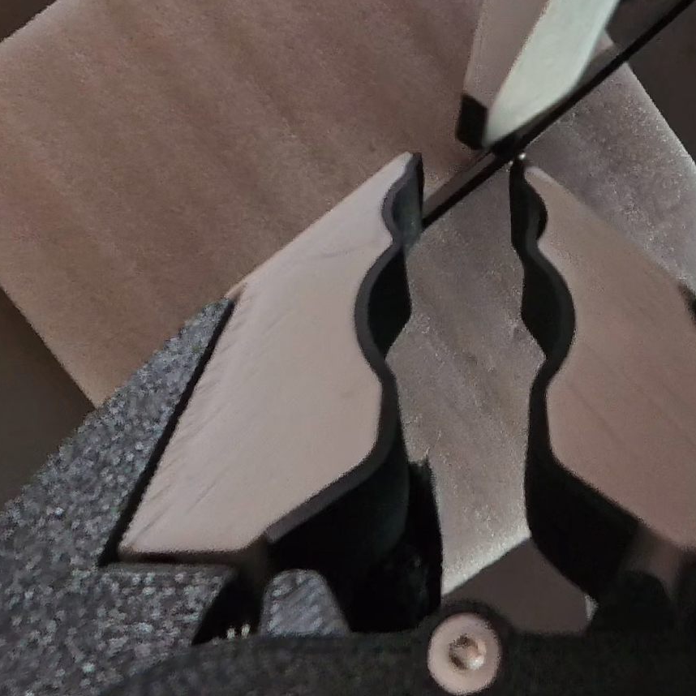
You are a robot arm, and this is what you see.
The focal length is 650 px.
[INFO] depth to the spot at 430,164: 273 millimeters
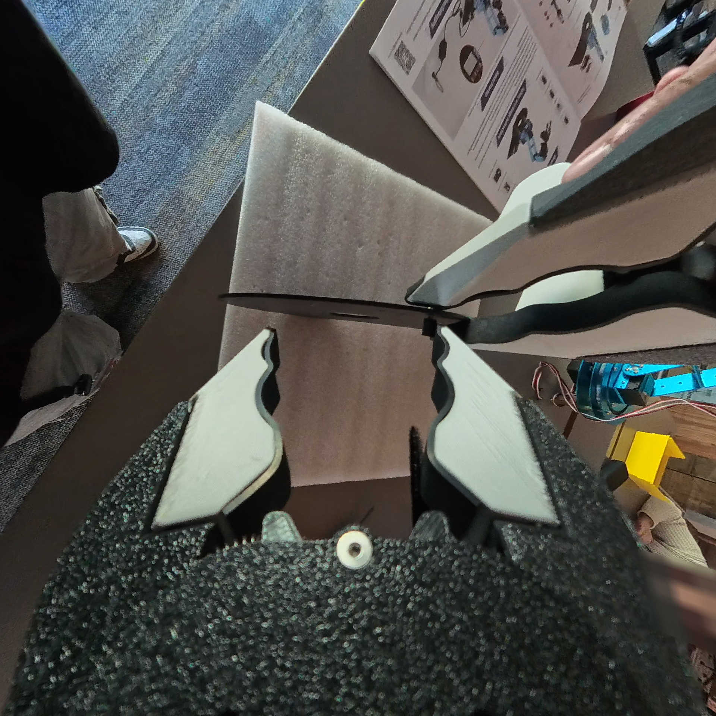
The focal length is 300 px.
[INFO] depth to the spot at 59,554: 205 millimeters
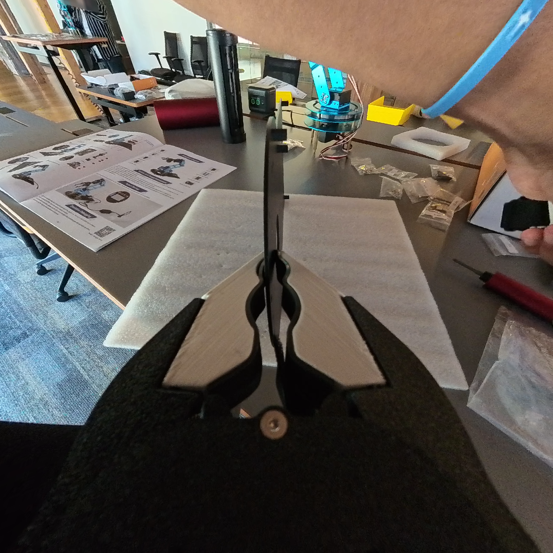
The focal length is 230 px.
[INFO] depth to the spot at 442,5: 98 millimeters
